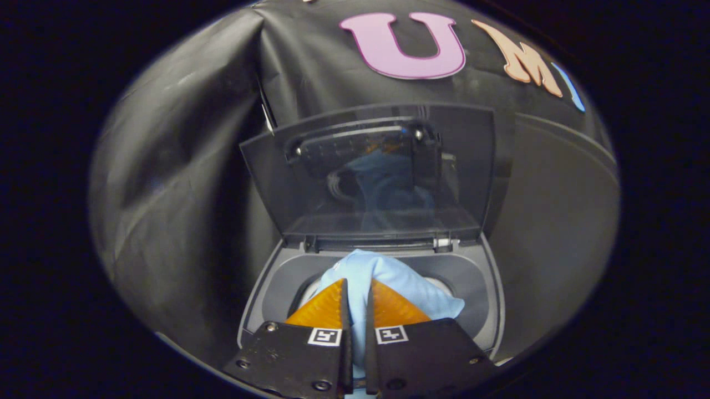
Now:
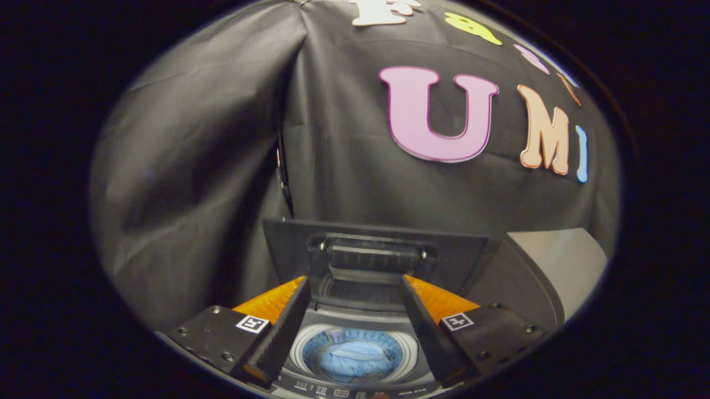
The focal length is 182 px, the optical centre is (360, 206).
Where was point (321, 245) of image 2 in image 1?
[298, 149]
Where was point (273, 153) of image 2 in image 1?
[258, 107]
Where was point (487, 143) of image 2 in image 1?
[466, 59]
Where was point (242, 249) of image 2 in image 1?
[240, 201]
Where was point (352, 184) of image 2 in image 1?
hidden
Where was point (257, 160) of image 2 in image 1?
[241, 114]
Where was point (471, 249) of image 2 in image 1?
[478, 128]
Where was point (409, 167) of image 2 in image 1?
[395, 90]
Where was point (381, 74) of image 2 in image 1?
[342, 24]
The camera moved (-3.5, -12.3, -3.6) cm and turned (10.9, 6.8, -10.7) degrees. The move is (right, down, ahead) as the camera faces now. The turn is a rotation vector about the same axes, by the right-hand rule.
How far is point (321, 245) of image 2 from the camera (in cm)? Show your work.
Match in image 1: (298, 149)
Lens distortion: too large to triangulate
Estimated depth ≈ 25.6 cm
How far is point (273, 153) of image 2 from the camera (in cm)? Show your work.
Match in image 1: (258, 107)
Lens distortion: too large to triangulate
Estimated depth ≈ 41.4 cm
